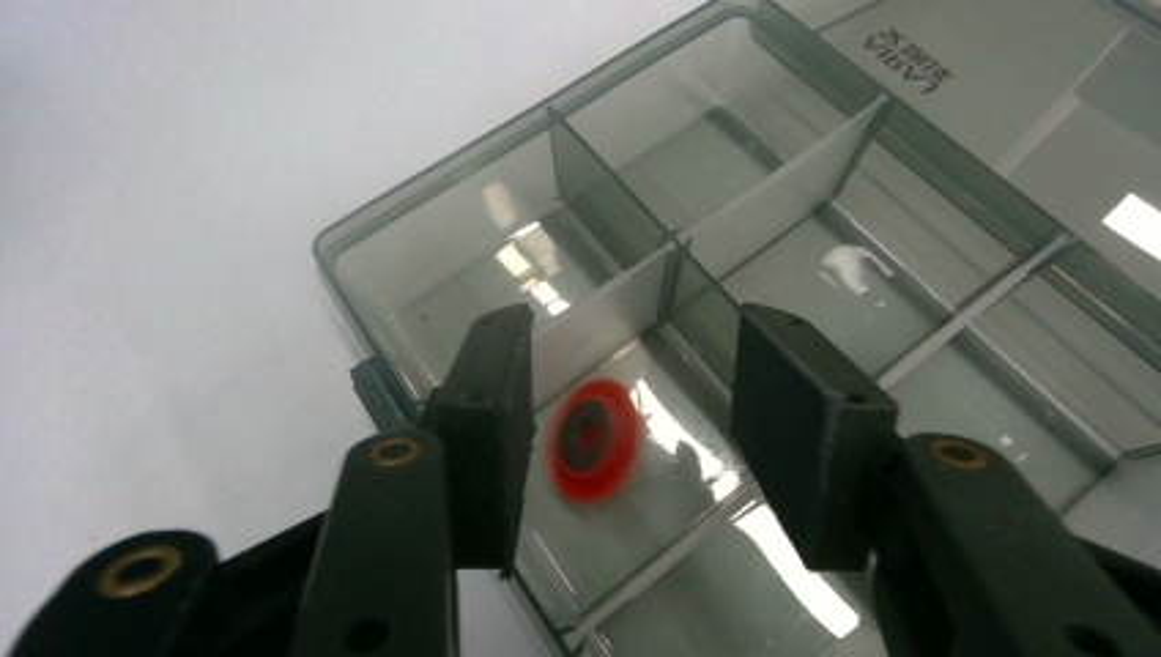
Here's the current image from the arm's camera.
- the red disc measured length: 0.030 m.
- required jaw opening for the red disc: 0.021 m.
